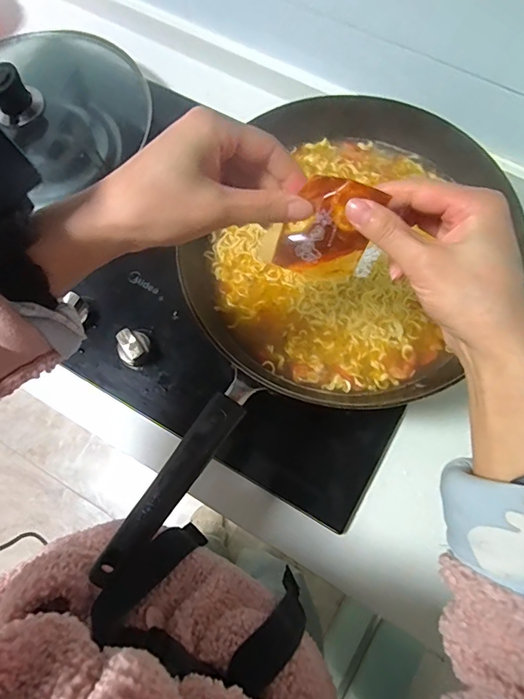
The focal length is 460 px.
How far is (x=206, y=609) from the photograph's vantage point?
374mm

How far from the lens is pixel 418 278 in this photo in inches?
9.43

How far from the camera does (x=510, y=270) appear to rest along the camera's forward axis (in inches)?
8.84

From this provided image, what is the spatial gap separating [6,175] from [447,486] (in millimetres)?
268

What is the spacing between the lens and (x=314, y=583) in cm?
113.7

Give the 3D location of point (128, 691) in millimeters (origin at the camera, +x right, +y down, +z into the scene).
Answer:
(-58, 148, 198)

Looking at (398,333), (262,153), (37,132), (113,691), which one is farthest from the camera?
(37,132)

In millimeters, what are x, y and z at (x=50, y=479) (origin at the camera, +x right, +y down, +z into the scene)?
(-569, 349, 1229)

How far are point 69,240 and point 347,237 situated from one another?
0.151 m

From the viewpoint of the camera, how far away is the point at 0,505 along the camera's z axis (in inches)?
48.37

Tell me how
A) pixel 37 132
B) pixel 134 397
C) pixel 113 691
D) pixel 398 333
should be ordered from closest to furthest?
pixel 113 691 → pixel 398 333 → pixel 134 397 → pixel 37 132

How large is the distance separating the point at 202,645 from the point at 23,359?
0.253 meters

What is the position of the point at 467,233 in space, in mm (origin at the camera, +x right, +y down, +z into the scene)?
(105, -59, 234)

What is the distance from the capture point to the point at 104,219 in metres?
0.235

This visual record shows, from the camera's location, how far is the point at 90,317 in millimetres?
571

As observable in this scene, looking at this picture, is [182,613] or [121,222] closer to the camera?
[121,222]

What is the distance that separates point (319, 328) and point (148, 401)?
228 mm

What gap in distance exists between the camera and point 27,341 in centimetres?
23.6

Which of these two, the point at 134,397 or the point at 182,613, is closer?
the point at 182,613

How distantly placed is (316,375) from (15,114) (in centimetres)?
49.4

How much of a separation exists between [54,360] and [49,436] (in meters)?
1.145

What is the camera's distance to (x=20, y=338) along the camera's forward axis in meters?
0.231

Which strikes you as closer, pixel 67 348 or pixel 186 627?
pixel 67 348
